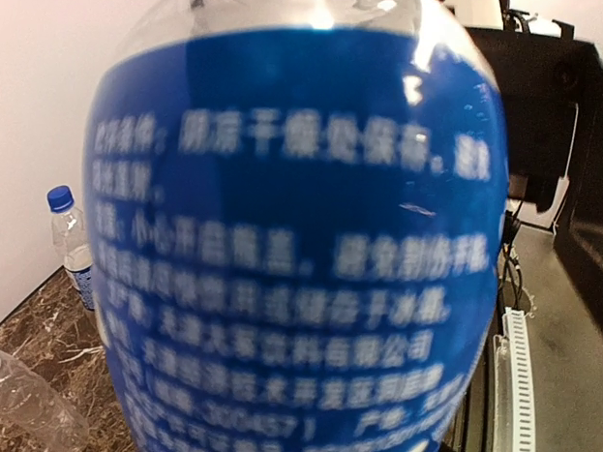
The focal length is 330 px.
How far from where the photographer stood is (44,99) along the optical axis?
1.410ft

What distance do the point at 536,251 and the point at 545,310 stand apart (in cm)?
19.7

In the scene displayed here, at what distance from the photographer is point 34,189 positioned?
1.504 feet

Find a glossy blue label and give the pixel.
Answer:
[300,235]

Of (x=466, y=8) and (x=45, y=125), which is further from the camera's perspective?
(x=45, y=125)

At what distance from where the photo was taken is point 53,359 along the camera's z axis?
1.209 feet

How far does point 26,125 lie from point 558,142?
65.6 cm

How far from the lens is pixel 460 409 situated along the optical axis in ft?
1.172

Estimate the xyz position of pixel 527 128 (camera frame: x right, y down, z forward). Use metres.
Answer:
(0.073, -0.031, 0.087)

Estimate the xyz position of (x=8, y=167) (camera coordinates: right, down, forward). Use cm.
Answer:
(-48.9, -9.8, 39.6)

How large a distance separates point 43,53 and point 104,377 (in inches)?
21.08

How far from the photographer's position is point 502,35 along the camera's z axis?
0.073 metres

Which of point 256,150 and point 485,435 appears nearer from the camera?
point 256,150

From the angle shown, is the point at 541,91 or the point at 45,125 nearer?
the point at 541,91

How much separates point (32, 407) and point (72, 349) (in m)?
0.113

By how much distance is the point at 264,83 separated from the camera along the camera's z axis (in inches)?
1.85

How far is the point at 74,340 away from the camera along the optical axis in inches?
15.84

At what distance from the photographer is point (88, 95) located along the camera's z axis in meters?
0.523
